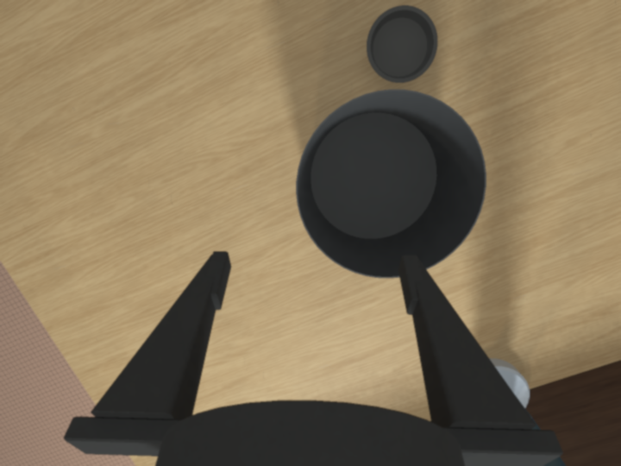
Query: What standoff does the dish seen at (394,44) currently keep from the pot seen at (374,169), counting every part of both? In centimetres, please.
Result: 2.8
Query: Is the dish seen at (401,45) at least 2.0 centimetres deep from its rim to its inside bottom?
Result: No
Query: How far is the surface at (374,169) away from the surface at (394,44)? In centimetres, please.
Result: 13.2
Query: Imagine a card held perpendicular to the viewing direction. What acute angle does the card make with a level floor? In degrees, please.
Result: 14
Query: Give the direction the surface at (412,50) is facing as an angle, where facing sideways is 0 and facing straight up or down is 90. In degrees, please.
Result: 90
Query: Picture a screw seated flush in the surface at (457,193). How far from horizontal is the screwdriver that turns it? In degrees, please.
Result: 3
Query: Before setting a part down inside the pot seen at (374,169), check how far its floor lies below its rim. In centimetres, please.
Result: 10.9
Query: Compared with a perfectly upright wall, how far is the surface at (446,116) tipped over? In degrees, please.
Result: 1
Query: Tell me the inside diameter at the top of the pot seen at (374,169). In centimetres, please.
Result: 15.9
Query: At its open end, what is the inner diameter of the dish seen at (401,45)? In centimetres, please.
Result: 6.5
